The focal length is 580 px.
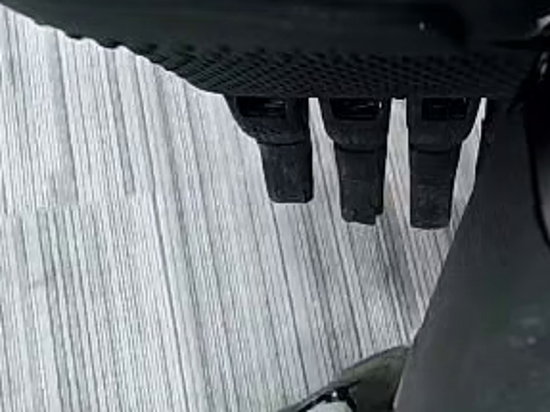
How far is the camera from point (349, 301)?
0.638 m

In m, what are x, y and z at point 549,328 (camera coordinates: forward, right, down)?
(0.056, 0.028, 0.013)

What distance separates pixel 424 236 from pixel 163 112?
0.322 m

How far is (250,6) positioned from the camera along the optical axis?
6.3cm

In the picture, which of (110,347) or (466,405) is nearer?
(466,405)

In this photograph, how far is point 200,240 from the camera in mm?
661

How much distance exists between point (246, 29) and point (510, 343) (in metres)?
0.045

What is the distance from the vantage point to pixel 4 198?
68.3cm

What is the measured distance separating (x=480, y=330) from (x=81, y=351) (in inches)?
24.73

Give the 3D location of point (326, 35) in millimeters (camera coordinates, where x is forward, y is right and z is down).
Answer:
(65, 6, -19)

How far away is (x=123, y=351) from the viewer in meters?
0.640

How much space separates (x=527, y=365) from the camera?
0.059 metres

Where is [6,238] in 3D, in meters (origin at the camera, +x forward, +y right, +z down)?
(0.672, -0.259, 0.032)

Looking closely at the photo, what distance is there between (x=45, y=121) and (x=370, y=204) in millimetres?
584

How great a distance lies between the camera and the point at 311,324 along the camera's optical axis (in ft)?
2.080

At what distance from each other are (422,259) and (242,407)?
9.50 inches

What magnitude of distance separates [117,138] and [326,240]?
0.819 ft

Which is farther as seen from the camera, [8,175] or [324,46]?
[8,175]

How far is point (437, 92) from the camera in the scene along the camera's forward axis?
81mm

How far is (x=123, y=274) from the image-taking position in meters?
0.657

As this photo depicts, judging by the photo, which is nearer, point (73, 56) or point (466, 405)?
point (466, 405)
